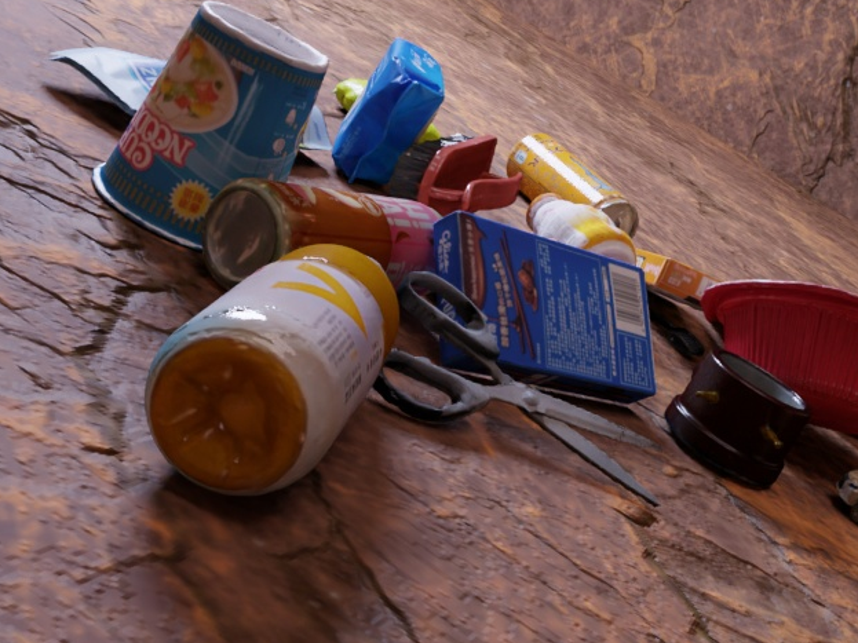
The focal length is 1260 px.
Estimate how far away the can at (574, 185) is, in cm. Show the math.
Edge pixels: (515, 144), (632, 237)
Real size parallel to the image plane ~ 13.5 cm
Size in the image = sqrt((632 - 515)**2 + (237 - 144)**2) = 149 px
Depth = focal length * real size / size in the image = 1260 * 13.5 / 149 = 114.2 cm
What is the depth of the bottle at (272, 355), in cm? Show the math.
Edge pixels: (162, 454), (392, 286)
Real size parallel to the image plane ~ 11.7 cm
Size in the image = sqrt((392 - 162)**2 + (454 - 286)**2) = 285 px
Depth = focal length * real size / size in the image = 1260 * 11.7 / 285 = 51.7 cm
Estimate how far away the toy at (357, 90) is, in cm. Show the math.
Edge pixels: (334, 89), (439, 130)
Real size parallel to the image plane ~ 9.9 cm
Size in the image = sqrt((439 - 334)**2 + (130 - 89)**2) = 113 px
Depth = focal length * real size / size in the image = 1260 * 9.9 / 113 = 110.4 cm
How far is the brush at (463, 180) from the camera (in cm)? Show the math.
Edge pixels: (390, 194), (520, 176)
Real size parallel to the image plane ~ 9.8 cm
Size in the image = sqrt((520 - 390)**2 + (194 - 176)**2) = 131 px
Depth = focal length * real size / size in the image = 1260 * 9.8 / 131 = 94.3 cm
